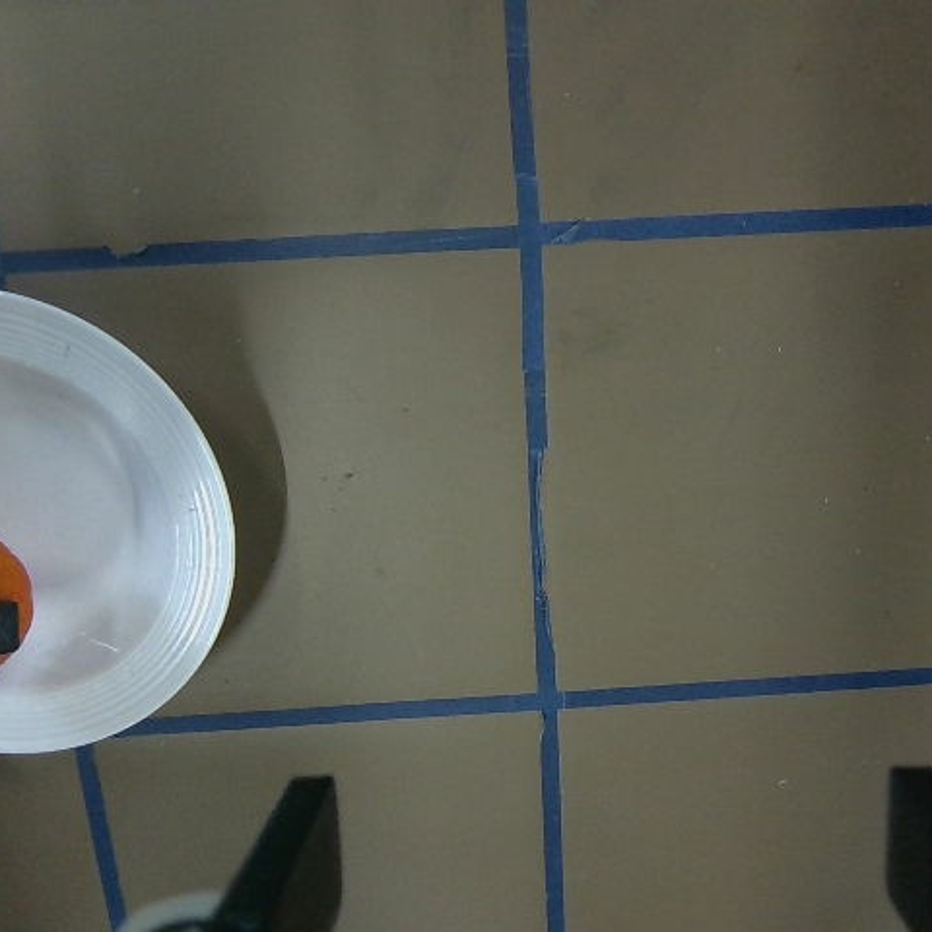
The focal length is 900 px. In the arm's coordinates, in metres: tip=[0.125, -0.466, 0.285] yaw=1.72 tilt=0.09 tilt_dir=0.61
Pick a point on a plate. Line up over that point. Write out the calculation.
Plate: at (55, 445)
Spot straight below the gripper: (540, 469)
Gap right in the image ≈ -0.228 m
Gap up in the image ≈ 0.020 m
Image right, in the arm's axes = (cos(yaw), sin(yaw)) = (cos(1.72), sin(1.72)) = (-0.149, 0.989)
Image up, in the arm's axes = (-sin(yaw), cos(yaw)) = (-0.989, -0.149)
Move = gap right × image right + gap up × image up = -0.228 × (-0.149, 0.989) + 0.020 × (-0.989, -0.149) = (0.014, -0.228) m
New position = tip + move = (0.125, -0.466) + (0.014, -0.228) = (0.139, -0.694) m
Distance to move = √(0.014² + (-0.228)²) = 0.228 m
Lined up to begin with (within 0.02 m)? 0.228 ≥ 0.02, so no
